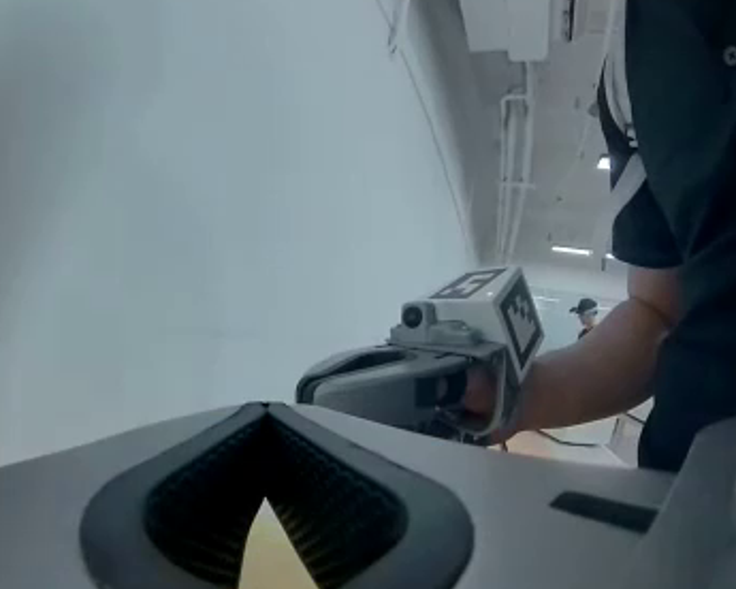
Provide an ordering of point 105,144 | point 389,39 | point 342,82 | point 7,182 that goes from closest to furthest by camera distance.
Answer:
point 7,182
point 105,144
point 342,82
point 389,39

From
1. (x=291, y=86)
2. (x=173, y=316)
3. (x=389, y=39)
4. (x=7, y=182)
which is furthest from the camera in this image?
(x=389, y=39)

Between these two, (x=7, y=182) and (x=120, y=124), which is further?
(x=120, y=124)

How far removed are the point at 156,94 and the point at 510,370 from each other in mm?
520

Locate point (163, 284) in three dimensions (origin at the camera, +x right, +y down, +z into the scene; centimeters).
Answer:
(-30.1, -0.7, 41.7)

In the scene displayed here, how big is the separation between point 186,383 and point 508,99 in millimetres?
2651

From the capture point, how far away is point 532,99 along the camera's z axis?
217.7 cm

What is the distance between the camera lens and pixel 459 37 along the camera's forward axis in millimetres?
1931

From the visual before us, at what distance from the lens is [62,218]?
0.256m

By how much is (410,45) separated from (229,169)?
133.2 centimetres

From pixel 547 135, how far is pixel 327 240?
3419 millimetres

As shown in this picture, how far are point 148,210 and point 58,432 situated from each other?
0.344 metres

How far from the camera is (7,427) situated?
0.226 metres

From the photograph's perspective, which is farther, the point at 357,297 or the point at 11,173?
the point at 357,297

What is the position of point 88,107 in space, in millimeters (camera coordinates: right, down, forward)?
(-322, -223, 246)

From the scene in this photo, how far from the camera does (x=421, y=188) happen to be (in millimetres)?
1665

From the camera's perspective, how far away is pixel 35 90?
0.180 metres

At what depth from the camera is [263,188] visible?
0.587m

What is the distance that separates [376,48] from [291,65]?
0.570 meters

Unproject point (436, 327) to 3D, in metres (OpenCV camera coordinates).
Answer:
(0.055, 0.027, 0.272)

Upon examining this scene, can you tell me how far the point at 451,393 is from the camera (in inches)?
8.83

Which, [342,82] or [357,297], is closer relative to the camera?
[342,82]

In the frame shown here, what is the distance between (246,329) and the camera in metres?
0.621
